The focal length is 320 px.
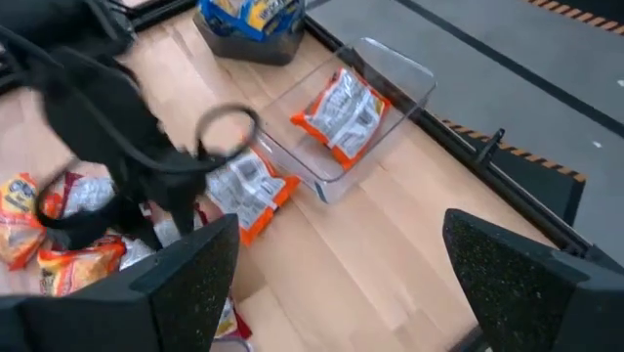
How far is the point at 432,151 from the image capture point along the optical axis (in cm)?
50.2

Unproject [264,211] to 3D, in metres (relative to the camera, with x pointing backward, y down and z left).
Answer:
(-0.458, 0.052, 0.069)

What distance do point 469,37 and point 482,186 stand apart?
1756 millimetres

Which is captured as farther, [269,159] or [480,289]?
[269,159]

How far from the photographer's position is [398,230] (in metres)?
0.44

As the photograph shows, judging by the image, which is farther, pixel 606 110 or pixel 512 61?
pixel 512 61

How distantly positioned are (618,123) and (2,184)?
2189 millimetres

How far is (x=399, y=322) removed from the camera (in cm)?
38.6

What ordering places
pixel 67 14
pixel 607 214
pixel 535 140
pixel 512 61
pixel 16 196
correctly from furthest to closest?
pixel 512 61
pixel 535 140
pixel 607 214
pixel 16 196
pixel 67 14

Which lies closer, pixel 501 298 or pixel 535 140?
pixel 501 298

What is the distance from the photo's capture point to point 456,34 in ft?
6.17

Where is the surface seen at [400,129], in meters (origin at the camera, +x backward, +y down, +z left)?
(-0.528, -0.078, -0.149)

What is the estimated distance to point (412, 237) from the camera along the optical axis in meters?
0.44

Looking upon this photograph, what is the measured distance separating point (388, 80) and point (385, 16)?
70.57 inches

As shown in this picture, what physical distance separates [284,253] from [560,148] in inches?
60.99

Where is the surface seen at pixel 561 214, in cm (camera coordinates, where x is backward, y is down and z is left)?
(-126.3, 15.6, -100.7)

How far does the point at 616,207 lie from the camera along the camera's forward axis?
126.7 centimetres

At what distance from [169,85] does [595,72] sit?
2.05m

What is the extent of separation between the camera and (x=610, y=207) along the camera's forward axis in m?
1.27

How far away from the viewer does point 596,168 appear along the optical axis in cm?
136.1

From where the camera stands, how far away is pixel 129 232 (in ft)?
1.03

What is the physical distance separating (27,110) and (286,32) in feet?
1.78

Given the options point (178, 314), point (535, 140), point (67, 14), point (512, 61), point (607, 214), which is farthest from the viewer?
point (512, 61)
